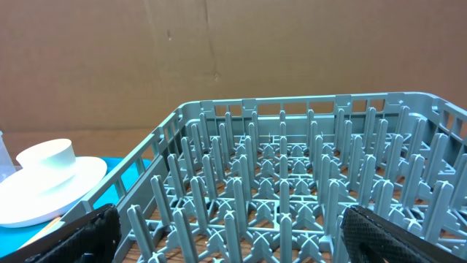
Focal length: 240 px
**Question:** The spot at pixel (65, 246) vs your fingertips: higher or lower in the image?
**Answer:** lower

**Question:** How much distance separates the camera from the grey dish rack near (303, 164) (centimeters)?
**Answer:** 42

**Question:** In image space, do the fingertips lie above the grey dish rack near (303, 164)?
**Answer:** no

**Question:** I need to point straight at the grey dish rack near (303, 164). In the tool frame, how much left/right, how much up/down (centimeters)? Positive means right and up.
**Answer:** [13, -16]

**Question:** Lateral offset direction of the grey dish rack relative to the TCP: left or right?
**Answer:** right

